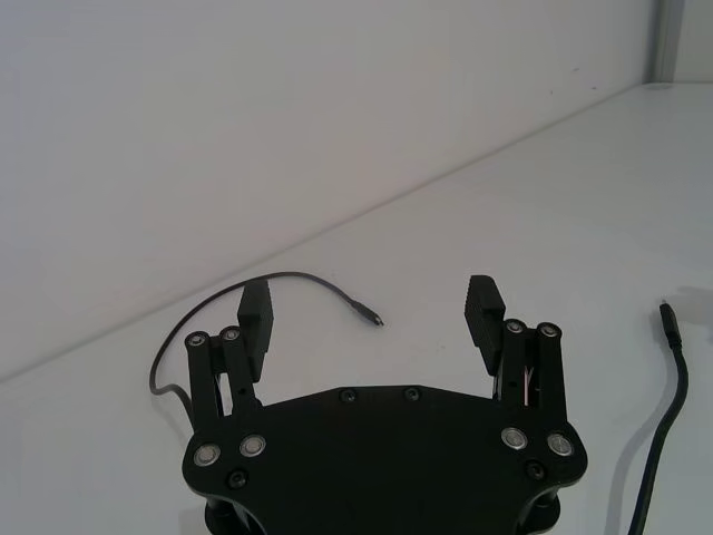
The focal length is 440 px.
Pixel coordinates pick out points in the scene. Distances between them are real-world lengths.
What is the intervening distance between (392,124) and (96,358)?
423 mm

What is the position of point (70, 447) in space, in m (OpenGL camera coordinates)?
(-0.205, -0.128, -0.312)

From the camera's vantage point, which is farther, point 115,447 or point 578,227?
point 578,227

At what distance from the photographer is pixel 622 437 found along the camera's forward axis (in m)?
0.26

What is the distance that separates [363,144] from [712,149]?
50.6 cm

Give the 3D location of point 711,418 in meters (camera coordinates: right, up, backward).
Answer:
(0.216, -0.090, -0.263)

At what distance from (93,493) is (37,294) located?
0.22m

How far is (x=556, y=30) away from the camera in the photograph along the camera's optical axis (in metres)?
0.66

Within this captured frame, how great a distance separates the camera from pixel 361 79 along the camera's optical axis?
0.51 metres

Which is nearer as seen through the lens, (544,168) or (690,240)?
(690,240)

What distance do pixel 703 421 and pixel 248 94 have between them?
17.93 inches

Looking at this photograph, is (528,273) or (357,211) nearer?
(528,273)

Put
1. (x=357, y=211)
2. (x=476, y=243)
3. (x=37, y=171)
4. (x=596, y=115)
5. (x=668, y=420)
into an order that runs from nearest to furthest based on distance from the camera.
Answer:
(x=668, y=420)
(x=37, y=171)
(x=476, y=243)
(x=357, y=211)
(x=596, y=115)

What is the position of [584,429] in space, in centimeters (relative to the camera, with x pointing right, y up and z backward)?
(14.2, -9.9, -26.9)

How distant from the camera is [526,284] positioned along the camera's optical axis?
1.314 ft

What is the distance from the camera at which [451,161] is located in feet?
2.13

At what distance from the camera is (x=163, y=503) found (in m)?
0.27

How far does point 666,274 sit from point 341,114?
371mm

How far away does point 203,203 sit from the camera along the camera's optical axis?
0.46 metres

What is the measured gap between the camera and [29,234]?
0.39 meters

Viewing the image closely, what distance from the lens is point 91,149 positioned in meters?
0.39

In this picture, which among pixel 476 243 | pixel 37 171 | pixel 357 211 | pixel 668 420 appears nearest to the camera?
pixel 668 420

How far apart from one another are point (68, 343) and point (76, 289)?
0.06 metres
